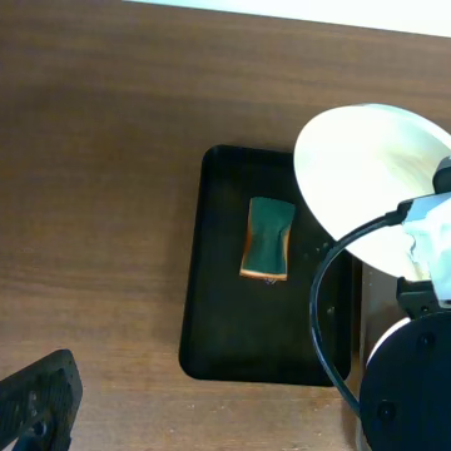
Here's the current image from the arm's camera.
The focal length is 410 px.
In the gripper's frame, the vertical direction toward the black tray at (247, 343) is down.
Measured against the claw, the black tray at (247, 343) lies left.
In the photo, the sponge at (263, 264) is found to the left of the gripper.
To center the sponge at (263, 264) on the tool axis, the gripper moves 2 centimeters left and 18 centimeters down.
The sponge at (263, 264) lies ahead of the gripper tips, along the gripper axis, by 34 centimeters.
